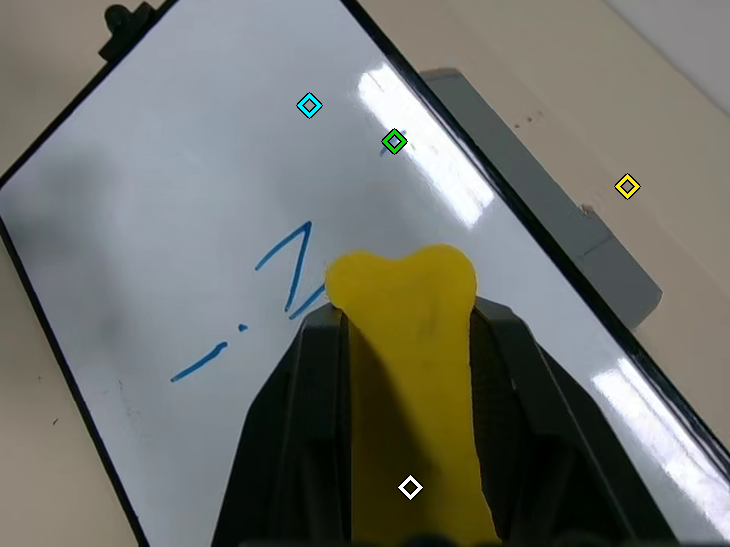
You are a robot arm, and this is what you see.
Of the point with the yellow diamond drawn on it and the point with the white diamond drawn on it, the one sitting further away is the point with the yellow diamond drawn on it.
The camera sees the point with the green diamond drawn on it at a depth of 166 millimeters.
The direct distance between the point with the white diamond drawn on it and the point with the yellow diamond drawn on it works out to 348 millimeters.
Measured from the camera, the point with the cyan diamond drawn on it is 176 millimeters away.
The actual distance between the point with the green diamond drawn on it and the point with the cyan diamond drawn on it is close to 38 millimeters.
